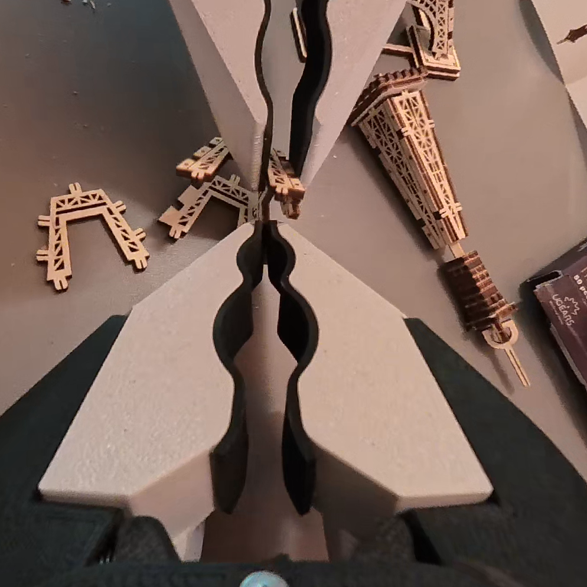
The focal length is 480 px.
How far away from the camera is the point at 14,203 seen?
0.437 ft

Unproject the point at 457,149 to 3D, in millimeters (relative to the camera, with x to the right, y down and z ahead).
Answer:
(72, -65, 217)

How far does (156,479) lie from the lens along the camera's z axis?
2.57 inches

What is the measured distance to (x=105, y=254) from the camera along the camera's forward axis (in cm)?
14.0

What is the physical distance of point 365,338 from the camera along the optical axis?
0.091 m

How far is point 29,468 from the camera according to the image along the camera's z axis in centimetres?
6.6

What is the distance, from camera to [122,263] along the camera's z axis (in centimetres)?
14.2

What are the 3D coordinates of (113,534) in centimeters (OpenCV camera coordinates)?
(-2.3, 3.0, 6.0)

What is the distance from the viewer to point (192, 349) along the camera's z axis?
8.6cm

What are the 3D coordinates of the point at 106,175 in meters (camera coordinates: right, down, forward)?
(-0.061, -0.038, 0.147)

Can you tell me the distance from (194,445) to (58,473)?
0.019 metres

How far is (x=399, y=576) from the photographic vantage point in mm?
54

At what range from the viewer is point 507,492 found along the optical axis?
2.67 inches
